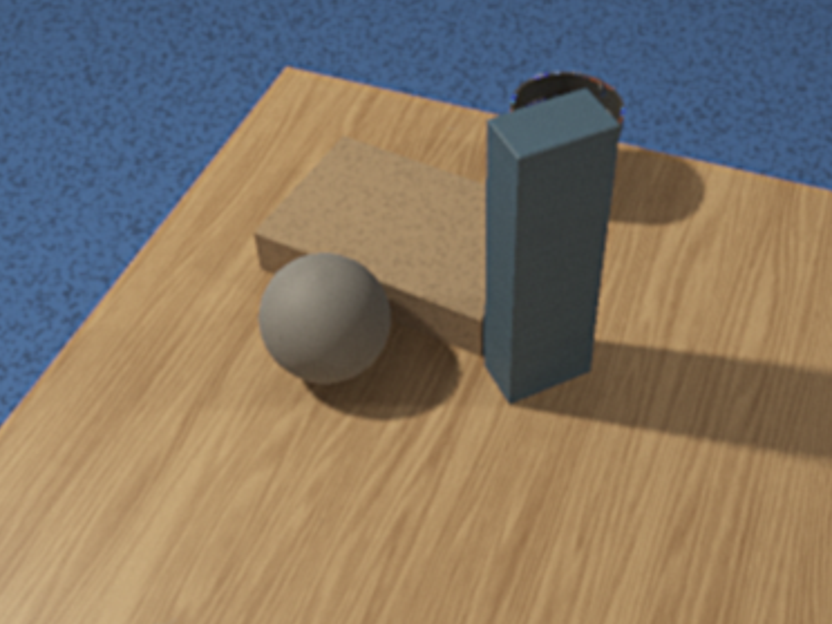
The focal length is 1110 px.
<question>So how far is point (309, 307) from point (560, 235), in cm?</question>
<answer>13</answer>
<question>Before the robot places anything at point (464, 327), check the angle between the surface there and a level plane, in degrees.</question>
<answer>89</answer>
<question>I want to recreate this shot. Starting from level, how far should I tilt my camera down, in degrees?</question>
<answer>49</answer>
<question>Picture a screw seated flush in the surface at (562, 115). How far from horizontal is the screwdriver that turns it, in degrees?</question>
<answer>90</answer>
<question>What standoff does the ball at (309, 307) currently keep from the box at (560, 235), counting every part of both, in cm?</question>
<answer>5</answer>
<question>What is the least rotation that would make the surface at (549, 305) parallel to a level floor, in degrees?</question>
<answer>90</answer>
